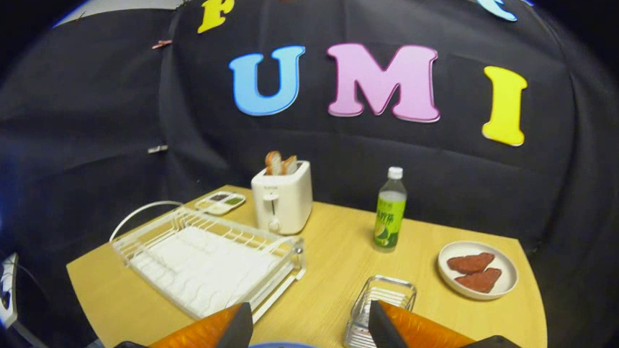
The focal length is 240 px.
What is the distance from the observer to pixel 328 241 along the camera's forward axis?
536 mm

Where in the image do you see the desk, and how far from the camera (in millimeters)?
[335,282], 394 millimeters

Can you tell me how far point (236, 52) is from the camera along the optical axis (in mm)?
761

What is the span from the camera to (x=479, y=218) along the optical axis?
63.0 cm

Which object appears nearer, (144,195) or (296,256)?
(296,256)

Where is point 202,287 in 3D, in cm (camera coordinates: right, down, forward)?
(-20.3, 23.2, 35.6)

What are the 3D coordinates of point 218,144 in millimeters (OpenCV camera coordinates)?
(-367, -147, 909)

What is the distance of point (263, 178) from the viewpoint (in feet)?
1.81

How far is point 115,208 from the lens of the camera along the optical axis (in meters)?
0.76

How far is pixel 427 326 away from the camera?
85 mm

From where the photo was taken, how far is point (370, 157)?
716 millimetres

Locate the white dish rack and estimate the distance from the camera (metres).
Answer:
(205,261), 0.438 metres

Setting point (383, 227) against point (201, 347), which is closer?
point (201, 347)

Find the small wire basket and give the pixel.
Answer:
(365, 336)

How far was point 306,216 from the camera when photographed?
24.86 inches

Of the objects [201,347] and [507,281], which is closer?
[201,347]

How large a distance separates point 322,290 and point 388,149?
504mm

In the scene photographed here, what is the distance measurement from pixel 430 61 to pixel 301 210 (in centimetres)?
63.1

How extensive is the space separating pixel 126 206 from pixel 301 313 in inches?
37.22

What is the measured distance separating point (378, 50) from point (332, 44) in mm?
143
